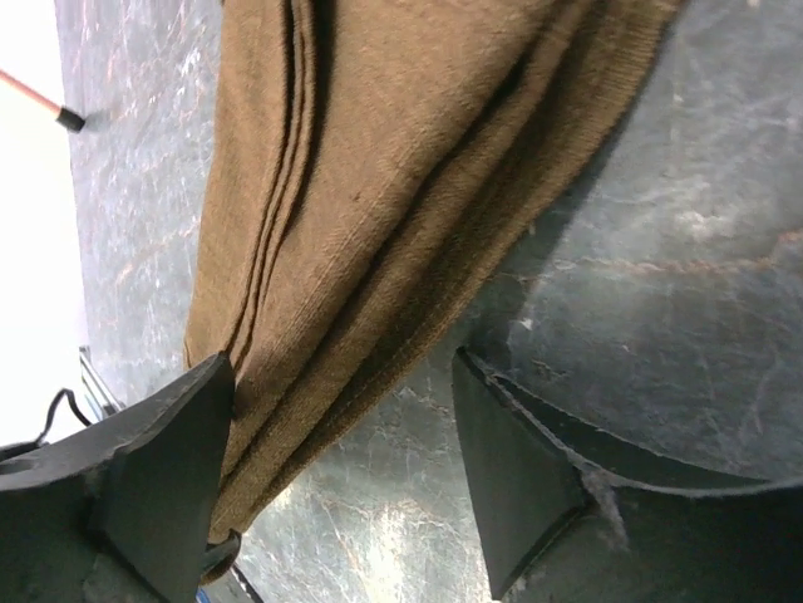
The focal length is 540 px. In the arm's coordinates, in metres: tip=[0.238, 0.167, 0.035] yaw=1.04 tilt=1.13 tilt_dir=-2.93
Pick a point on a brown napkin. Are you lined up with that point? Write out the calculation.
Brown napkin: pixel (463, 82)
Going straight down, the gripper lands at: (342, 364)
Gap right in the image ≈ 0.039 m
Gap up in the image ≈ 0.067 m
Image right, in the arm's axes = (cos(yaw), sin(yaw)) = (cos(1.04), sin(1.04)) = (0.506, 0.862)
Image up, in the arm's axes = (-sin(yaw), cos(yaw)) = (-0.862, 0.506)
Move = gap right × image right + gap up × image up = 0.039 × (0.506, 0.862) + 0.067 × (-0.862, 0.506) = (-0.038, 0.068) m
Target = tip + move = (0.238, 0.167) + (-0.038, 0.068) = (0.200, 0.235) m
Length of the move = √((-0.038)² + 0.068²) = 0.078 m
Lined up (within 0.02 m)? 0.078 ≥ 0.02, so no
